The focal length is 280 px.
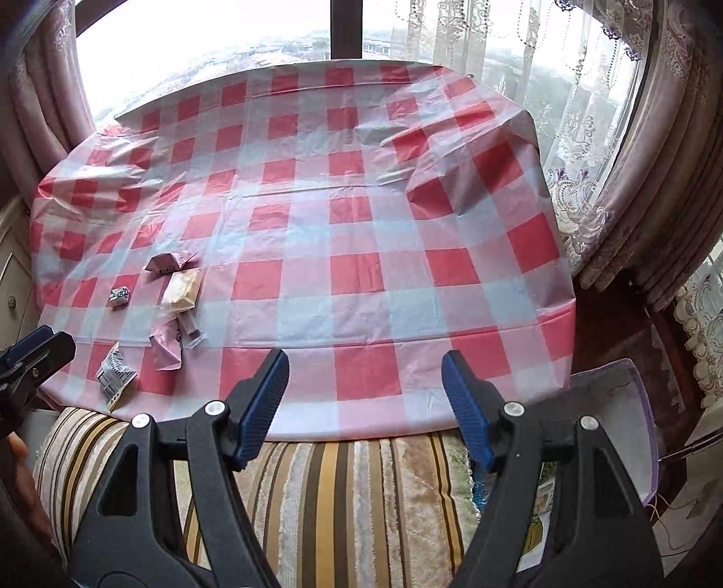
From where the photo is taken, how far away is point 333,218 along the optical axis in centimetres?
35.9

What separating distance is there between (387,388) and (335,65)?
1.912 ft

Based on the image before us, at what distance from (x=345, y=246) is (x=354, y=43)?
23.55 inches

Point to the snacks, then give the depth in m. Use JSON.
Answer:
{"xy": [181, 294], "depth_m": 0.248}

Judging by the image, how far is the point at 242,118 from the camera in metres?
0.44

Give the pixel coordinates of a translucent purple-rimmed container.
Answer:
(633, 407)

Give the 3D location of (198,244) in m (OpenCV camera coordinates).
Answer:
(-0.231, -0.052, 0.331)

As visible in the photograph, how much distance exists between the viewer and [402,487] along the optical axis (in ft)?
0.50

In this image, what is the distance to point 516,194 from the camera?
29.3 centimetres

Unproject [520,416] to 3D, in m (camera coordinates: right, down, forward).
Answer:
(0.049, 0.043, 0.071)

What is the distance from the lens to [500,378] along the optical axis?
233 millimetres

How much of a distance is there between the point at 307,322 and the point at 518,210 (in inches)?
10.74

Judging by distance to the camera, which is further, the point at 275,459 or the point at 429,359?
the point at 429,359

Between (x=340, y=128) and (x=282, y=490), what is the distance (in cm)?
51.2

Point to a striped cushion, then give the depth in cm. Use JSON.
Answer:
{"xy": [344, 498], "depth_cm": 13.9}

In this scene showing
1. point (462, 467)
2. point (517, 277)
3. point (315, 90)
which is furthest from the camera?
point (315, 90)

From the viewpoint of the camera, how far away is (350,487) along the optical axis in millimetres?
148

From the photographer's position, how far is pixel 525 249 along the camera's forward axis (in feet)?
0.94

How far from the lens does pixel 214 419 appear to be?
2.63 inches

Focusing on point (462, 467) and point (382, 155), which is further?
point (382, 155)
